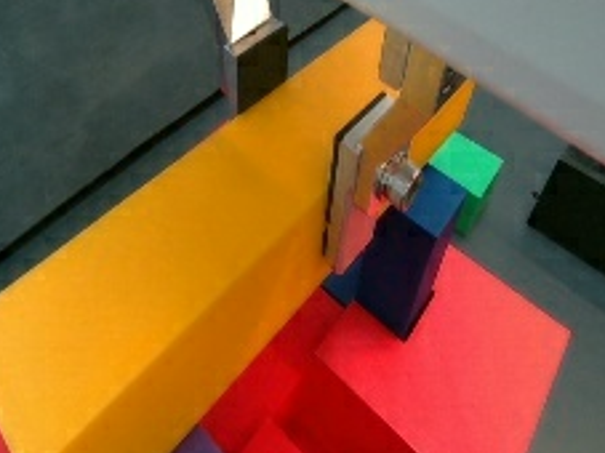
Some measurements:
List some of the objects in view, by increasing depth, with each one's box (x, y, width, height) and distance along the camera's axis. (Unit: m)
dark blue block: [357, 165, 107, 173]; 0.188 m
green block: [429, 133, 75, 101]; 0.315 m

